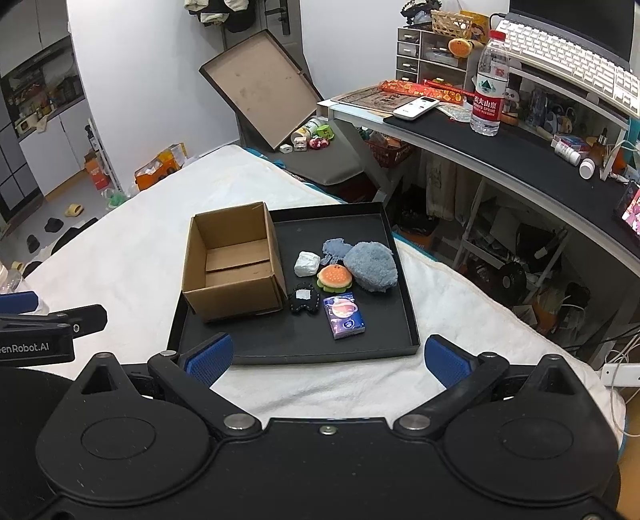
> In the wrist camera image, does the cardboard box at (225, 233) need to be moved right or left to be at the burger plush at (334, 279)?
Right.
> Hey, quick question: would the burger plush at (334, 279) be narrow enough for the gripper if the fingers open to 3 centimetres? Answer yes or no.
No.
> In the camera's frame, what displacement brings the burger plush at (334, 279) to where the black tray at (276, 338) is? Give left/right, up/down and forward/back.
Left: 9.7 centimetres, down: 9.8 centimetres, back: 4.4 centimetres.
> Judging by the image, which way, down or up, should the black tray at (276, 338) go to reach the cardboard box at (225, 233)?
Up.
